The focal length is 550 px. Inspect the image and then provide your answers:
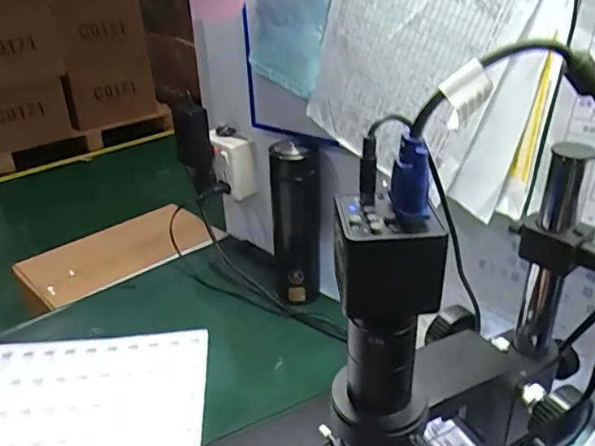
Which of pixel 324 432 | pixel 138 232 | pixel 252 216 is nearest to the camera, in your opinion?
pixel 324 432

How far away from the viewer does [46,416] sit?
62.1 cm

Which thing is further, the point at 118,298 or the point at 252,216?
the point at 252,216

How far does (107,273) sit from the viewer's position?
109.9 centimetres

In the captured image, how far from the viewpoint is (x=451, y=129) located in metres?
0.52

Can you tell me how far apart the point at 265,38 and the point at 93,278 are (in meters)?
0.63

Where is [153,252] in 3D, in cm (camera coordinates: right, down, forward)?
(-29.9, 6.1, 114.2)

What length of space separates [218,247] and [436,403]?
0.62 meters

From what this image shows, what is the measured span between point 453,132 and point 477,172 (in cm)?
4.6

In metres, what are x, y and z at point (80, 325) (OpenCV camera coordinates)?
(-0.304, 0.144, 0.774)

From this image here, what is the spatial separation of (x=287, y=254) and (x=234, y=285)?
10.4 centimetres

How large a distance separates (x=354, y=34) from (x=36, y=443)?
55.0 centimetres

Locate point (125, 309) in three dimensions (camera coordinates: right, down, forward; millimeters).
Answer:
(-247, 124, 793)

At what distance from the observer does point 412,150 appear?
25.5 cm

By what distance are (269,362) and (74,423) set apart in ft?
0.75

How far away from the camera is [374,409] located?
32.6 cm

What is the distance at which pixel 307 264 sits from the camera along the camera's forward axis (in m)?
0.77

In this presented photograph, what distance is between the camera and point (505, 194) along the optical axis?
18.69 inches

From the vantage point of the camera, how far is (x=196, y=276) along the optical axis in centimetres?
85.0

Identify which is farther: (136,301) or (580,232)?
(136,301)

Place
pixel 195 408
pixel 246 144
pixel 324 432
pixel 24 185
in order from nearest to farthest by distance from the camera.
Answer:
pixel 324 432
pixel 195 408
pixel 246 144
pixel 24 185

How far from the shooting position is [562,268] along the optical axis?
362 mm

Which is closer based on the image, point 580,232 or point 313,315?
point 580,232
